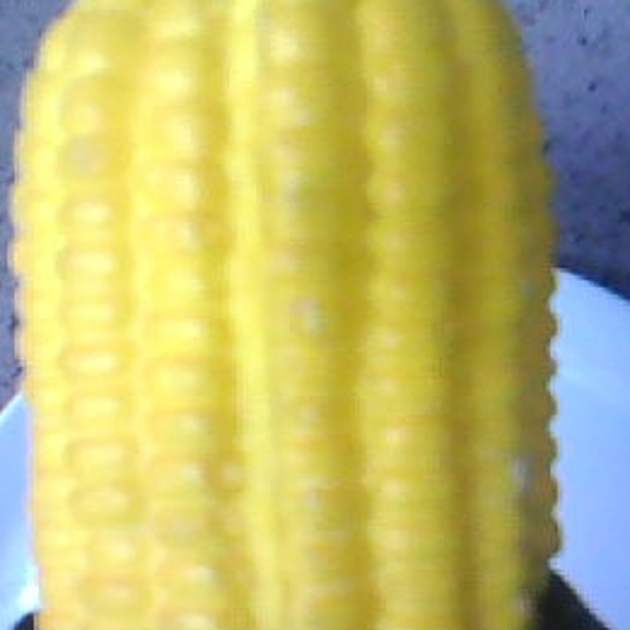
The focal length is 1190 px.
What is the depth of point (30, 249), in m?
0.104
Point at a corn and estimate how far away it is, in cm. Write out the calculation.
Pixel: (281, 257)
Endpoints: (36, 446), (548, 442)
Size in the image = √((548 − 36)² + (446 − 442)²) = 512 px
Physical size ≈ 4.4 cm
Distance from the camera = focal length × physical size / size in the image = 1190 × 4.4 / 512 = 10.2 cm
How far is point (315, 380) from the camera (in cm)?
9.3
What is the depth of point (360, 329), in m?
0.094
